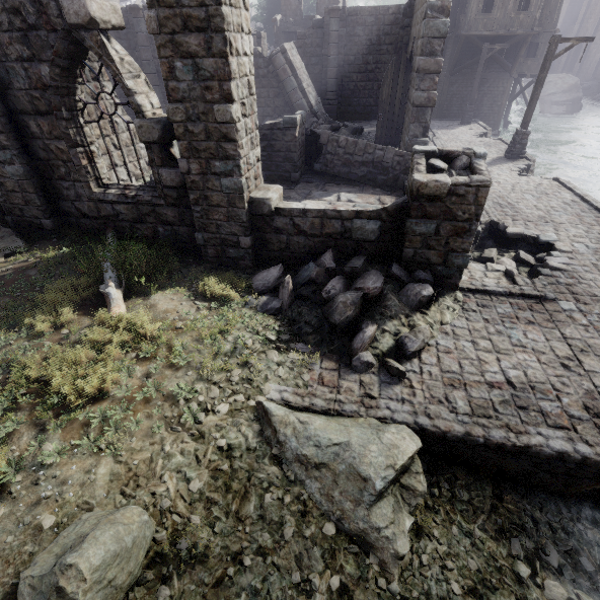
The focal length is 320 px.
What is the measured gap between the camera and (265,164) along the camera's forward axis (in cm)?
1125

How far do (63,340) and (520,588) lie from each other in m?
7.24

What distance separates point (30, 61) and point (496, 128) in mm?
33507

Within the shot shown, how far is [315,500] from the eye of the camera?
397 cm

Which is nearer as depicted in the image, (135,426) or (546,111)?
(135,426)

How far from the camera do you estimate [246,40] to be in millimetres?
5966

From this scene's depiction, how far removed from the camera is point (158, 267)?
22.4ft

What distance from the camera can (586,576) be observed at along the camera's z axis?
4227 mm

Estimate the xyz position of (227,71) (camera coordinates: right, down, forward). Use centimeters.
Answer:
(-125, -395, 548)

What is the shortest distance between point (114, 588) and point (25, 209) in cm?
898

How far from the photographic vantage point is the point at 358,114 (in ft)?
73.3

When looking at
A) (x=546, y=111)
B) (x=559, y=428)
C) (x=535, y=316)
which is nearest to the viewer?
(x=559, y=428)

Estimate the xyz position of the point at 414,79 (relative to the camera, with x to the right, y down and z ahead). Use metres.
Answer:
(4.09, -7.94, 11.51)

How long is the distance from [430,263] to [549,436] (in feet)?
11.9

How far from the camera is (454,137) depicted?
20318 millimetres

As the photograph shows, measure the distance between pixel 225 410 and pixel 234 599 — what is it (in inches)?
80.2

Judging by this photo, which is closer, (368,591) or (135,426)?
(368,591)

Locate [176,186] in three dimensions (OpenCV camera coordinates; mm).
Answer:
(-2785, -2561, 7223)

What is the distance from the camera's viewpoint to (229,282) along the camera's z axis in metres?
7.16

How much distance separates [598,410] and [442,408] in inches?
89.7

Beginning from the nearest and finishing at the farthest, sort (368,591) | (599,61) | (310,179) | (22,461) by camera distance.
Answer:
(368,591)
(22,461)
(310,179)
(599,61)

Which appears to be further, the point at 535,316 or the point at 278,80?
the point at 278,80

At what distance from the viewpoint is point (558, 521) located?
466 centimetres
